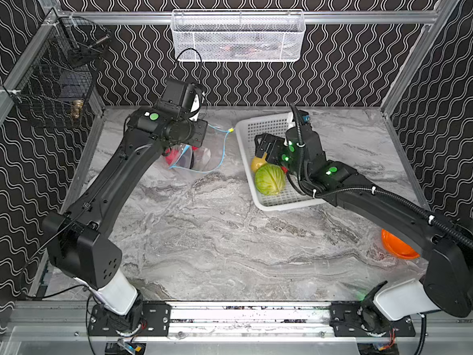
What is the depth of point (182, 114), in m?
0.629
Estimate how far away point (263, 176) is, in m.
0.928
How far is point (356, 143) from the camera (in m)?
1.116
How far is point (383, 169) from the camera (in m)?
1.048
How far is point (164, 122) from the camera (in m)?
0.539
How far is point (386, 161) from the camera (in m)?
1.067
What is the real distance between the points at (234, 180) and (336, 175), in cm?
46.7
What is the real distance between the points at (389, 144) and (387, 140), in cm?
2.0
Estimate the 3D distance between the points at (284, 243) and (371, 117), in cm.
64.5
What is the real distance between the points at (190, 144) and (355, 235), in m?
0.573
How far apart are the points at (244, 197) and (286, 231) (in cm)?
17.0
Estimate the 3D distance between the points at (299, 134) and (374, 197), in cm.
17.6
